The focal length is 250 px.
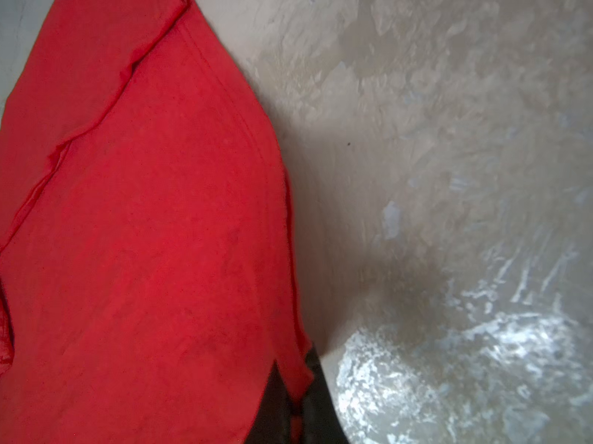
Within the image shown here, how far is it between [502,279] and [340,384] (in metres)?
0.09

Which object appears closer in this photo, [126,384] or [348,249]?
[348,249]

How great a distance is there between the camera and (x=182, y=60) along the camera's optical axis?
6.37 inches

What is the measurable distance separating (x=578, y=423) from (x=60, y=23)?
0.40 m

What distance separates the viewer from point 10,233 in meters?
0.28

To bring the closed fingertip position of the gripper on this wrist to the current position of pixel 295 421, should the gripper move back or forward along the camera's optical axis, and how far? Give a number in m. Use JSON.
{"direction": "back", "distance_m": 0.026}

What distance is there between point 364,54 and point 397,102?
28 mm

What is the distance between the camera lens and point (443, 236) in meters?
0.11

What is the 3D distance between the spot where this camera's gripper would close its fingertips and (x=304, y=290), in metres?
0.04

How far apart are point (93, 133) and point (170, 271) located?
13.4cm

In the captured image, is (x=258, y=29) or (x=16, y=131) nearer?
(x=258, y=29)

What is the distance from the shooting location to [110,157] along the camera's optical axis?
0.19m

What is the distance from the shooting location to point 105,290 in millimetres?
199

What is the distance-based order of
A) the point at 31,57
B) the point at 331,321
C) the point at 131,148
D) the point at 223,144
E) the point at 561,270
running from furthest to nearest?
the point at 31,57 → the point at 131,148 → the point at 223,144 → the point at 331,321 → the point at 561,270

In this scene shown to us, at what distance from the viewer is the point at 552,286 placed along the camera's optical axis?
92 millimetres

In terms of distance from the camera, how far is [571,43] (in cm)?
8.9

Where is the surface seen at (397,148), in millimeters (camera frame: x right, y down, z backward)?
(46, -31, -113)

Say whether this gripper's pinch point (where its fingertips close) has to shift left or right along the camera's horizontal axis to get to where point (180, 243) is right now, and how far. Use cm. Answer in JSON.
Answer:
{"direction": "left", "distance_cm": 7.4}

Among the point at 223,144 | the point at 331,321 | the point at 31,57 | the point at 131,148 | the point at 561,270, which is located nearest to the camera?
the point at 561,270

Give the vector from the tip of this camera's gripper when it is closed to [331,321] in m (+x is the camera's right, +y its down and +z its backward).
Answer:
(0.020, -0.003, -0.032)

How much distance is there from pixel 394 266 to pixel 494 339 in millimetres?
44

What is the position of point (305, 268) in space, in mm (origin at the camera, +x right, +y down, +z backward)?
(5, 23, -133)

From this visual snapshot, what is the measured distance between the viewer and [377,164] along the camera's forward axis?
117 mm

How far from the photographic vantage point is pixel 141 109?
0.18 metres

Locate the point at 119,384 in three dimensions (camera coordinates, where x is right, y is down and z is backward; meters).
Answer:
(-0.135, 0.116, -0.191)

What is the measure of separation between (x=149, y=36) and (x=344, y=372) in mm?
229

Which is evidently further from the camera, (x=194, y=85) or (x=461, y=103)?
(x=194, y=85)
